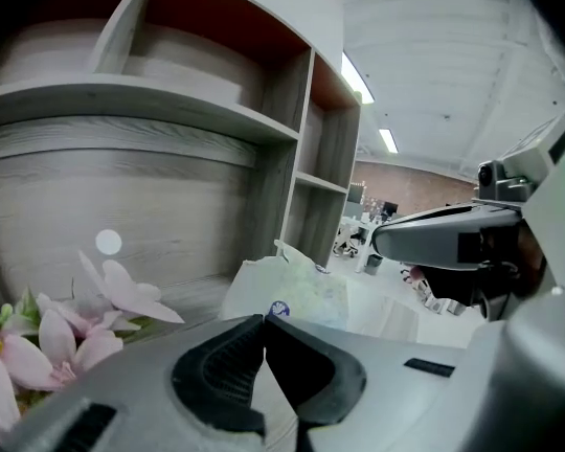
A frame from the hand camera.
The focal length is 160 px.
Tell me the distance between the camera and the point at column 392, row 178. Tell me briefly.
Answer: 166.2 inches or so.
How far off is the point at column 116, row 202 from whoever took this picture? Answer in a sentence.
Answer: It's 7.2 inches away.
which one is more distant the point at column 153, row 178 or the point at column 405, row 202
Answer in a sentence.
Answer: It's the point at column 405, row 202.
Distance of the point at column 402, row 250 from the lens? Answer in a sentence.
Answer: The depth is 4.1 inches.
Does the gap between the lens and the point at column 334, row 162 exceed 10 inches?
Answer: Yep
